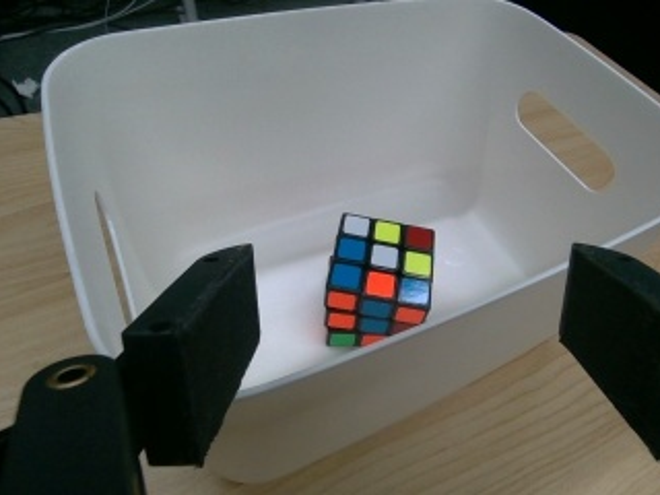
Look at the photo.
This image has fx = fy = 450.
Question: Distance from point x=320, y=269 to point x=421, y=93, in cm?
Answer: 13.8 cm.

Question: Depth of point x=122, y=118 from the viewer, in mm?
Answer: 227 mm.

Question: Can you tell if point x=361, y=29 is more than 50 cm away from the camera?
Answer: No.

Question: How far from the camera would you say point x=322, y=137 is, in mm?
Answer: 294 mm.

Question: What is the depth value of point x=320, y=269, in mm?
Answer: 309 mm.

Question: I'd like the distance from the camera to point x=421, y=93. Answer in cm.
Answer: 30.1 cm.

